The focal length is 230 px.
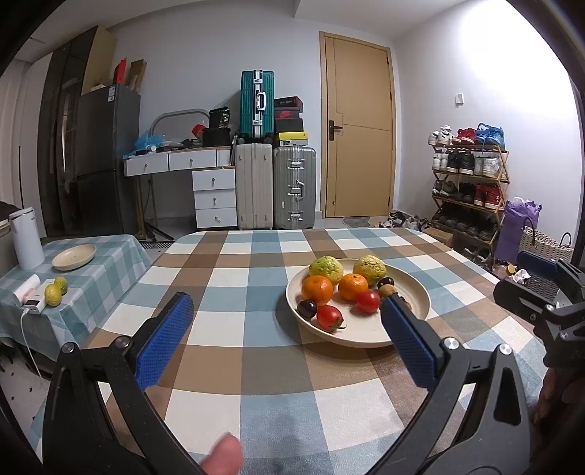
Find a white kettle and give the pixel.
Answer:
[26,238]

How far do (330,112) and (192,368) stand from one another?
2528mm

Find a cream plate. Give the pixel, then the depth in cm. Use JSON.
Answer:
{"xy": [413, 292], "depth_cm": 28.7}

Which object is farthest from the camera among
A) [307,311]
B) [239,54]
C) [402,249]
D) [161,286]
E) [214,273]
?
[239,54]

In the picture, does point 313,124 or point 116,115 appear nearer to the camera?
point 116,115

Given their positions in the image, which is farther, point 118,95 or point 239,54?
point 239,54

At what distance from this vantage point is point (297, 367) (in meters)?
0.193

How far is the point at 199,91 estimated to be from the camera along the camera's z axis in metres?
1.855

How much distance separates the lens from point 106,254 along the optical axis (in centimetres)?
60.4

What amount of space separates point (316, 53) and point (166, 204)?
233.2 cm

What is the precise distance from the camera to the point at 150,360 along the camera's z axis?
0.200 ft

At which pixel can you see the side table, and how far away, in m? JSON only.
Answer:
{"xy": [102, 270], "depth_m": 0.517}

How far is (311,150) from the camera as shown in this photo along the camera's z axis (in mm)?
1761

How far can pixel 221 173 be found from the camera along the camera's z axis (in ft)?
5.538

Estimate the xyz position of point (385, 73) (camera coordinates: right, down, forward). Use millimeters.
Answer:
(1255, -1983, 2150)

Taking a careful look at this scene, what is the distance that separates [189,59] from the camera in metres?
1.708

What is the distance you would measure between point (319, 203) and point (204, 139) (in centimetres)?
138.8

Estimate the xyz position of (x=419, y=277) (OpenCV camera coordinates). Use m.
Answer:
(0.242, 0.087, 0.352)

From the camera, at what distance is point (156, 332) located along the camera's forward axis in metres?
0.071

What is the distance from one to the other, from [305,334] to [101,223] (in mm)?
2149
